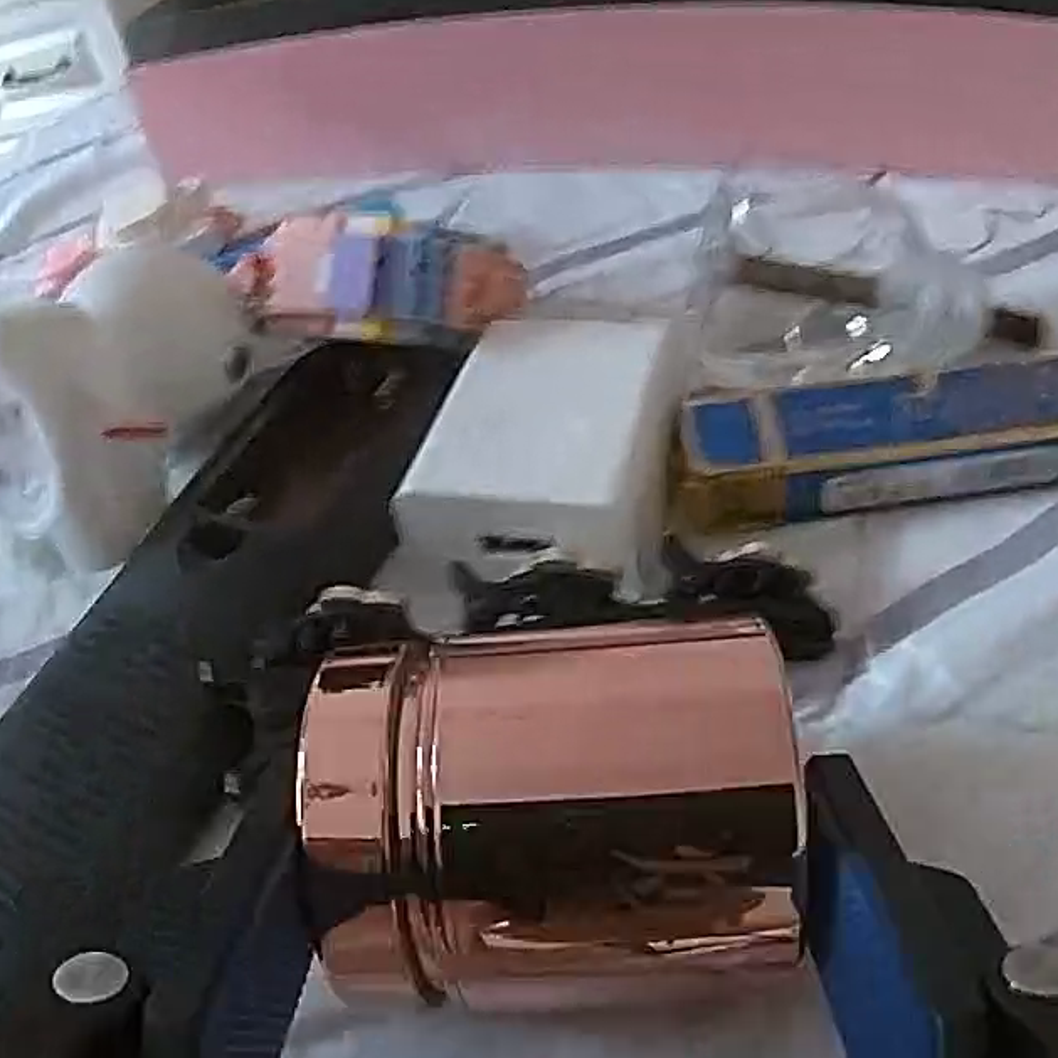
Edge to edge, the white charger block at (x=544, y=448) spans 0.039 m.
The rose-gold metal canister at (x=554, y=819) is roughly 0.050 m across.
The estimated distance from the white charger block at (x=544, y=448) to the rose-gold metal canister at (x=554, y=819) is 0.078 m.
